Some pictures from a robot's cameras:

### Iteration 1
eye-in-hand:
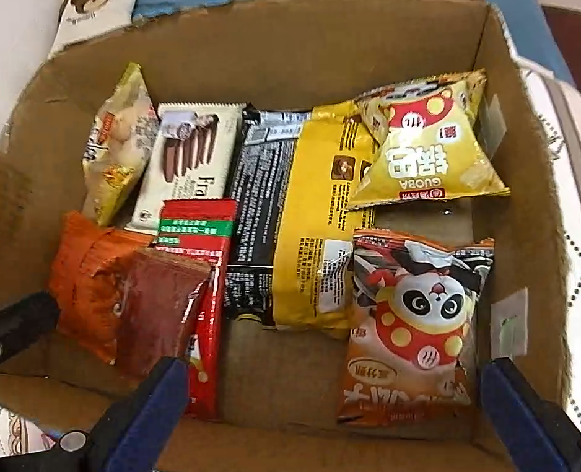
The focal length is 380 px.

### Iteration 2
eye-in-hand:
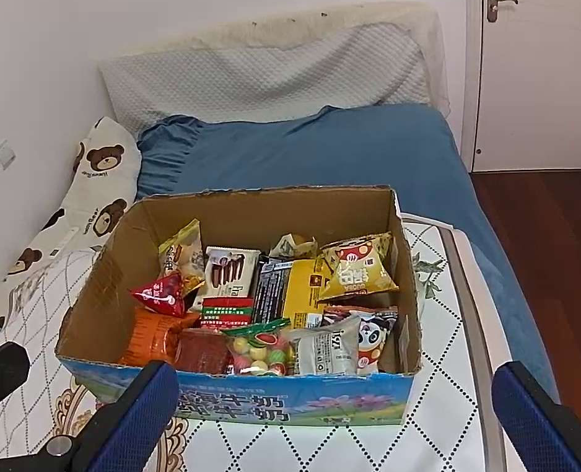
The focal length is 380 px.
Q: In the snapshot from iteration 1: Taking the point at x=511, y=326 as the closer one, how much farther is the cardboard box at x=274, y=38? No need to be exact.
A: Looks like 8 centimeters.
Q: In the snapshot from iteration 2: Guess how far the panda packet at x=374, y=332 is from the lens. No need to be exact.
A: Roughly 40 centimeters.
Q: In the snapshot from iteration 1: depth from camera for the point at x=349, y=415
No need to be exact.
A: 21 centimeters.
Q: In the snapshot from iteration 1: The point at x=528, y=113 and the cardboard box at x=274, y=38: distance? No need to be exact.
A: That's roughly 18 centimeters.
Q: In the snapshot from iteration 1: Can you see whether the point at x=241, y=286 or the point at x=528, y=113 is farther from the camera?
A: That would be the point at x=241, y=286.
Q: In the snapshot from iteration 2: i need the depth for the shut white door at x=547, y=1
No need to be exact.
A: Approximately 117 centimeters.
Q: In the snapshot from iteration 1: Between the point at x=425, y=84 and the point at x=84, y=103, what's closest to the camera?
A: The point at x=425, y=84, I think.
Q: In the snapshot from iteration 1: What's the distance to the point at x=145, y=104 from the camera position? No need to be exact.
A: 29 centimeters, roughly.
